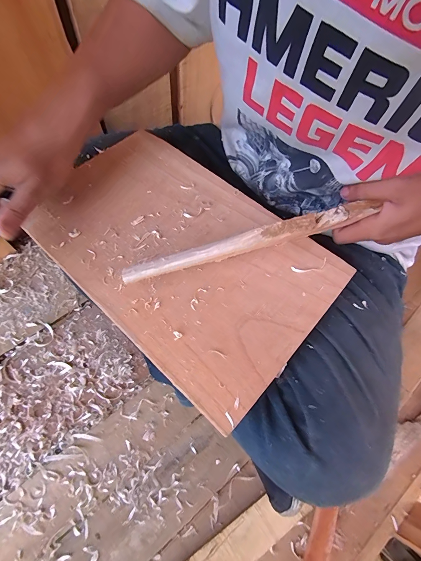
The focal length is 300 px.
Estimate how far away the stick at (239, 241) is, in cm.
27.4
